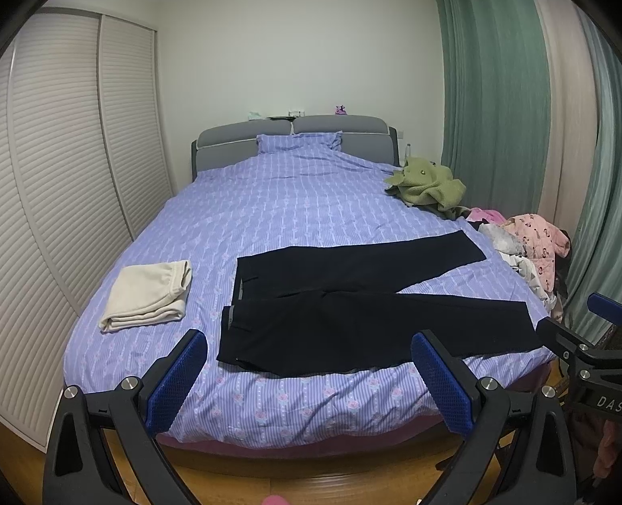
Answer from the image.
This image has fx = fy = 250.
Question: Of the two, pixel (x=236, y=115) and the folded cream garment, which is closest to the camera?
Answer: folded cream garment

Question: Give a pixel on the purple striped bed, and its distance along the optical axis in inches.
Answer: (x=272, y=206), 45.7 inches

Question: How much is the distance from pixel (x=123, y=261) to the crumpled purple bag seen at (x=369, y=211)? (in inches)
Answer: Not visible

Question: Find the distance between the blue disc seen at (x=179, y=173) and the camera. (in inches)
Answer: Not in view

